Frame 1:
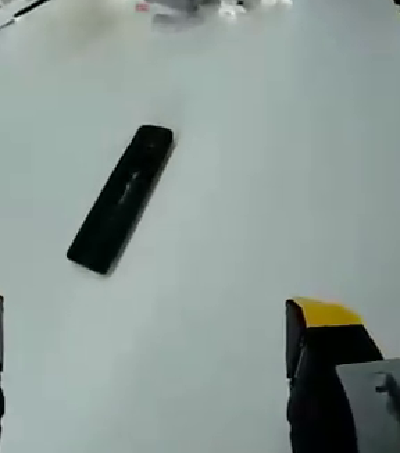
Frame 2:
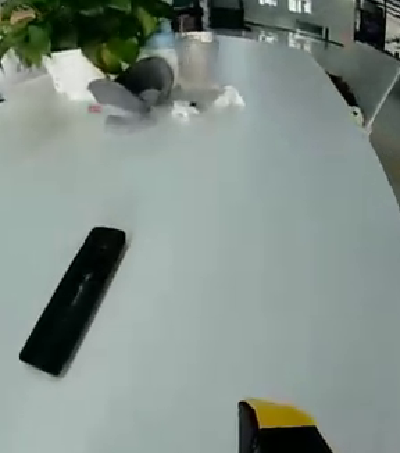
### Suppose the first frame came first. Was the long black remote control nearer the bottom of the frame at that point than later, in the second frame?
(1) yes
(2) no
(2)

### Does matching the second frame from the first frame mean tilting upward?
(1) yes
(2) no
(1)

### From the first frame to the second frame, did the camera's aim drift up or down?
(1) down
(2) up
(2)

